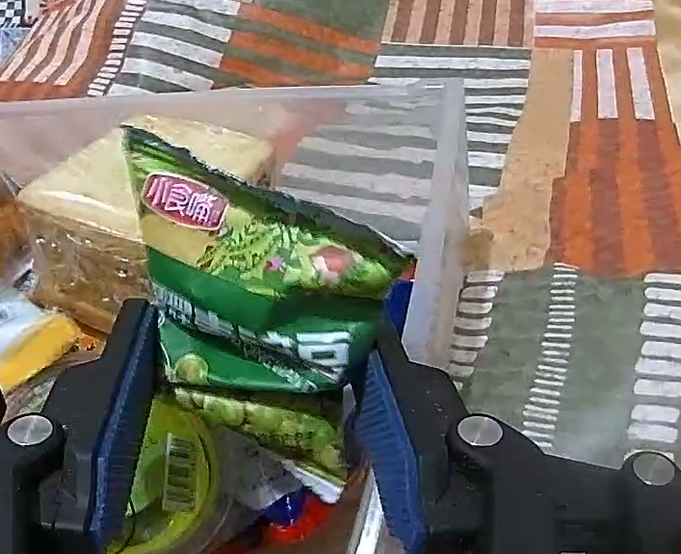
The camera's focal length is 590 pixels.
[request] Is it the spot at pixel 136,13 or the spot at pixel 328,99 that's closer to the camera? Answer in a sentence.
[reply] The spot at pixel 136,13 and the spot at pixel 328,99 differ in depth, and the closer of them is the spot at pixel 328,99.
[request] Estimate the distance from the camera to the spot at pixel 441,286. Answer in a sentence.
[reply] The estimated depth of the spot at pixel 441,286 from the camera is 0.14 meters.
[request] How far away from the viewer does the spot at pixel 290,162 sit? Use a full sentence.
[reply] The camera's distance to the spot at pixel 290,162 comes out to 0.20 meters.
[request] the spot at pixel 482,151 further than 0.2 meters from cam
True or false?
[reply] True.
